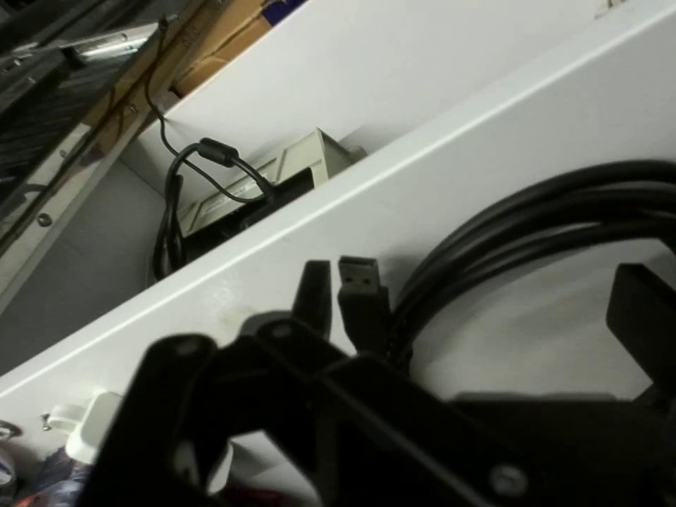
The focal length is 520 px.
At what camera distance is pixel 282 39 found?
437mm

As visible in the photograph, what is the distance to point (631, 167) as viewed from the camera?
5.44 inches

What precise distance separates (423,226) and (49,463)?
23.0cm

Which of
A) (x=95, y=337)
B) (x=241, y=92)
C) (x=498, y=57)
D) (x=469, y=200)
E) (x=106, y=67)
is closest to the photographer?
(x=469, y=200)

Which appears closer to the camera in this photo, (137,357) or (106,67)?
(137,357)

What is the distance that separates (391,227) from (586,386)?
11.5 cm

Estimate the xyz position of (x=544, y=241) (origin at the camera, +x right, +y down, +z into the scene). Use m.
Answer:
(0.060, -0.004, 0.145)

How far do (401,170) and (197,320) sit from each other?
0.330 ft

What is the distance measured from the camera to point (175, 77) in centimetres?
58.7

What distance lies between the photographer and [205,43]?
609mm

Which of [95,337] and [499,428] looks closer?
[499,428]

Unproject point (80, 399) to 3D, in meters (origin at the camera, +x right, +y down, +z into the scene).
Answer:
(-0.115, 0.066, 0.241)

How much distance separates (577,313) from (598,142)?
6.9cm

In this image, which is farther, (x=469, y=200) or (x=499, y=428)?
(x=469, y=200)

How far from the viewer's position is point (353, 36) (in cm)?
42.8

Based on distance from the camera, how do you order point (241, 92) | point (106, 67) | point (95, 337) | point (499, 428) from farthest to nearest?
point (106, 67) > point (241, 92) > point (95, 337) > point (499, 428)

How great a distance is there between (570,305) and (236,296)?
0.392 feet

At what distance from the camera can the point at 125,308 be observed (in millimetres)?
213

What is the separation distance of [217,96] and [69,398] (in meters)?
0.312

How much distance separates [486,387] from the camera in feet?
0.702

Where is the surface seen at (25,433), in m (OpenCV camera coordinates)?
(-0.153, 0.089, 0.265)

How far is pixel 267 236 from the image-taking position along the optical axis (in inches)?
6.82

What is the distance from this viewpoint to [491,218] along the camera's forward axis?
15.1 cm
